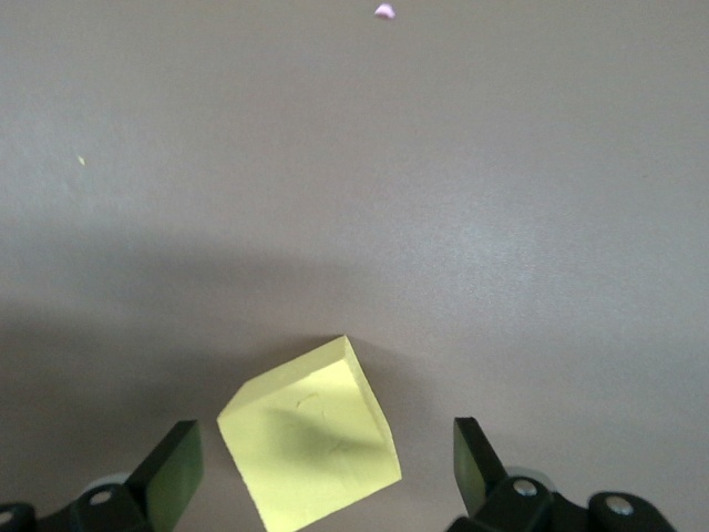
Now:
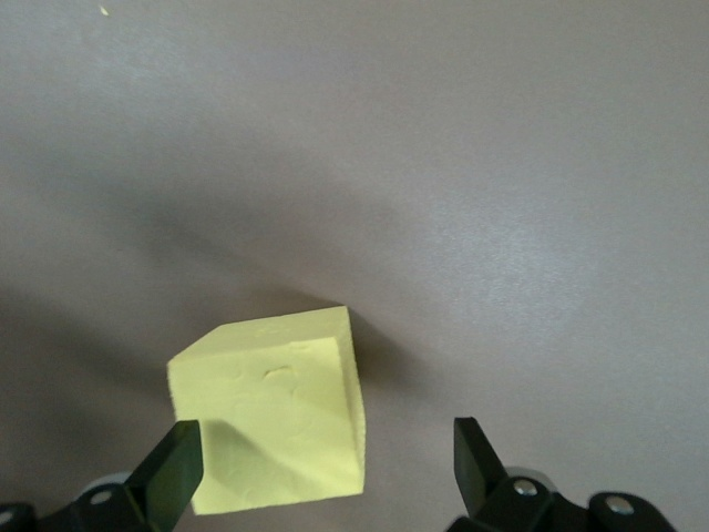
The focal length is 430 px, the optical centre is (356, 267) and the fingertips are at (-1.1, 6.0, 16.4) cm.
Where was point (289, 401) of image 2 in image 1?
[323, 422]
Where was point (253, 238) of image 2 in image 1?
[253, 304]
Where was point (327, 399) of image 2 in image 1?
[352, 411]
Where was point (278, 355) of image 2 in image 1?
[303, 386]
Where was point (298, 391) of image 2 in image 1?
[327, 411]
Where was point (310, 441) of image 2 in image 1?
[348, 451]
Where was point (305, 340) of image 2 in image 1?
[320, 369]
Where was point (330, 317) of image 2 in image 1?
[335, 346]
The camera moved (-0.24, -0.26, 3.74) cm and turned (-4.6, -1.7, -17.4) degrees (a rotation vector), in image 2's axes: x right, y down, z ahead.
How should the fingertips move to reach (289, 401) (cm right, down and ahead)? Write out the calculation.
Match in image 1: (323, 422)
Lens distortion: small
Corrected for the turn = (323, 422) rotated by (4.6, 1.7, 17.4) degrees = (298, 370)
Shift in y = 370 - 401 = -31 px
Pixels from centre = 370 - 267 = 103 px
Depth = (focal length × move down - pixels from centre × move ahead) / shift = (430 × (-0.26) - 103 × 3.74) / (-31) = (-111.8 - 385.22) / (-31) = -497.02 / (-31) = 16.0 cm
Right of the camera = (x - centre x) × depth / focal length = (289 - 356) × 16.0 / 430 = -2.5 cm
Down from the camera = (y - centre y) × depth / focal length = (401 - 267) × 16.0 / 430 = 5.0 cm
From the fingertips = (right, down, depth) - fingertips = (-2.5, 5.0, 16.0) - (-1.1, 6.0, 16.4) = (-1.4, -1.0, -0.4) cm
Between the fingers? maybe
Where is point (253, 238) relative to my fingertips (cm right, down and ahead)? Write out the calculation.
Match in image 1: (253, 304)
Lens distortion: small
Corrected for the turn = (253, 304) rotated by (4.6, 1.7, 17.4) degrees = (265, 239)
Shift in x = 265 - 253 = 12 px
Pixels from centre = 265 - 356 = -91 px
Depth = (focal length × move right - pixels from centre × move ahead) / shift = (430 × (-0.24) - (-91) × 3.74) / 12 = (-103.2 - (-340.34)) / 12 = 237.14 / 12 = 19.8 cm
Right of the camera = (x - centre x) × depth / focal length = (253 - 356) × 19.8 / 430 = -4.7 cm
Down from the camera = (y - centre y) × depth / focal length = (238 - 267) × 19.8 / 430 = -1.3 cm
From the fingertips = (right, down, depth) - fingertips = (-4.7, -1.3, 19.8) - (-1.1, 6.0, 16.4) = (-3.6, -7.3, 3.4) cm
Between the fingers? no
